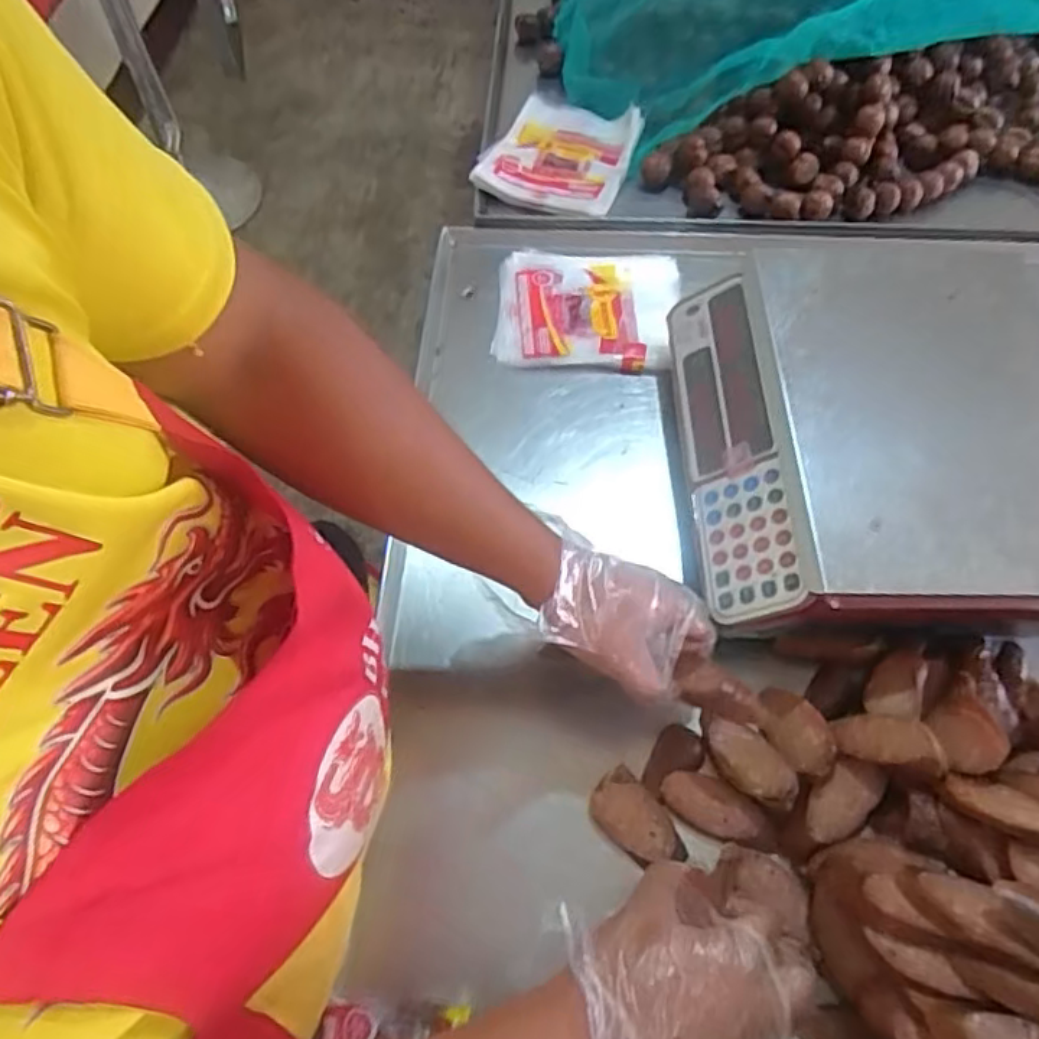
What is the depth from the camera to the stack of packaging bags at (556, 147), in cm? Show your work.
Opposite edges: (478, 157), (625, 177)
Actual span across the view ≈ 17.5 cm
Span in the image = √((625 - 478)² + (177 - 157)²) = 148 px
Focal length ≈ 810 px
Distance from the camera = focal length · actual span / span in the image = 810 · 17.5 / 148 = 95.8 cm
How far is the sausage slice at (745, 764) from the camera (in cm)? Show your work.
Opposite edges: (707, 721), (793, 806)
Actual span across the view ≈ 9.1 cm
Span in the image = √((793 - 707)² + (806 - 721)²) = 121 px
Distance from the camera = focal length · actual span / span in the image = 810 · 9.1 / 121 = 60.9 cm
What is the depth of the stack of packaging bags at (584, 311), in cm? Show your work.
Opposite edges: (499, 289), (680, 297)
Actual span across the view ≈ 19.4 cm
Span in the image = √((680 - 499)² + (297 - 289)²) = 181 px
Distance from the camera = focal length · actual span / span in the image = 810 · 19.4 / 181 = 86.8 cm
